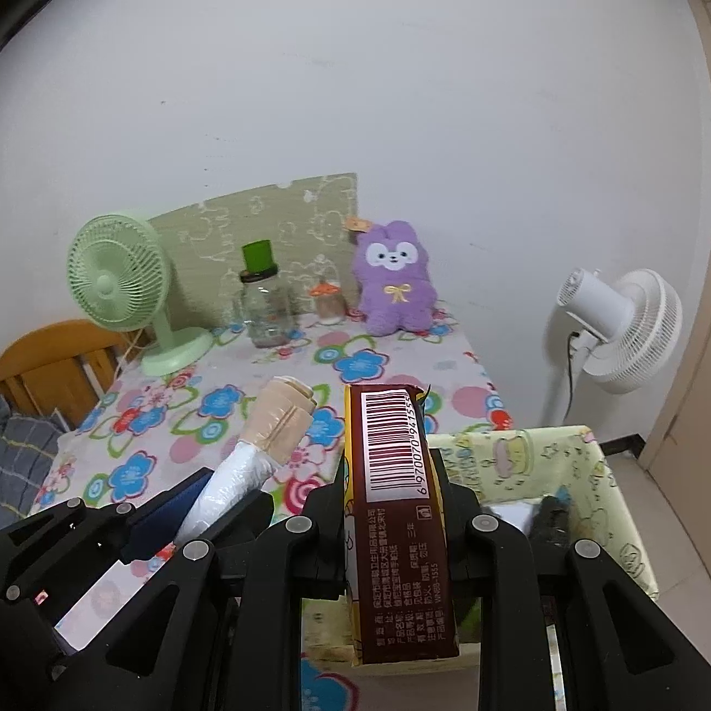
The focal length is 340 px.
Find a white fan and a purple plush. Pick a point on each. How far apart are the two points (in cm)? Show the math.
White fan: at (630, 322), depth ≈ 54.1 cm
Purple plush: at (390, 262), depth ≈ 55.9 cm
Gap in the image plane ≈ 48.8 cm
Depth gap = 55.9 − 54.1 = 1.8 cm
Distance = √(gap in the image plane² + depth gap²) = √(48.8² + 1.8²) = 48.8 cm
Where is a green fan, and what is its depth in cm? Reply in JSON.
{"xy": [117, 260], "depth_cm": 37.1}
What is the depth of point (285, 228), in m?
0.60
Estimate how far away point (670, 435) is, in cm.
90.4
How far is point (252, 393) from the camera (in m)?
0.47
